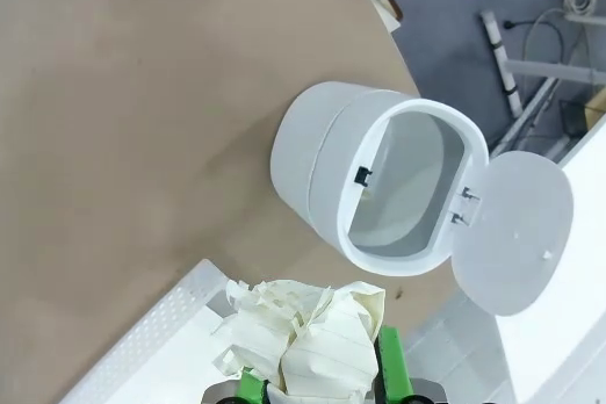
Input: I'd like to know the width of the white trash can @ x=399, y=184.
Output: I'd estimate 0.132 meters.
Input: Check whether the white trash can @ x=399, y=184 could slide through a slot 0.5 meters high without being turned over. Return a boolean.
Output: true
